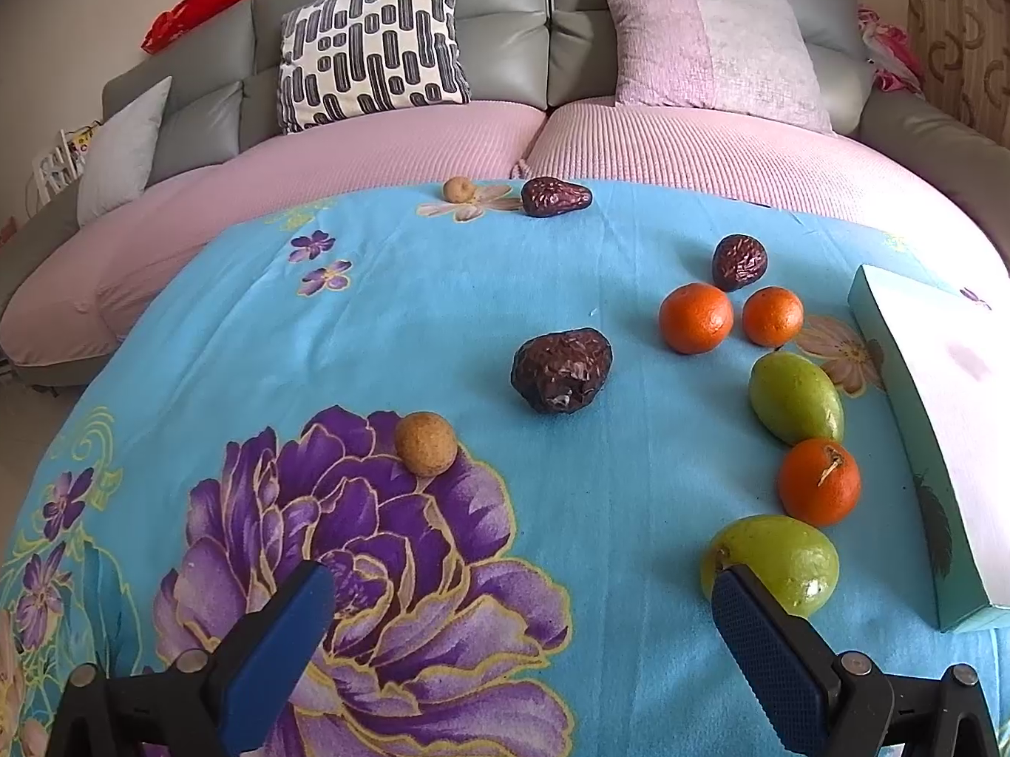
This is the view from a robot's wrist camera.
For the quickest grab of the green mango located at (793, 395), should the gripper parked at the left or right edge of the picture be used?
right
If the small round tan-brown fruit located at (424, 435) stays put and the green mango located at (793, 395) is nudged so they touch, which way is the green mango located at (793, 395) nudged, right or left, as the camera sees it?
left
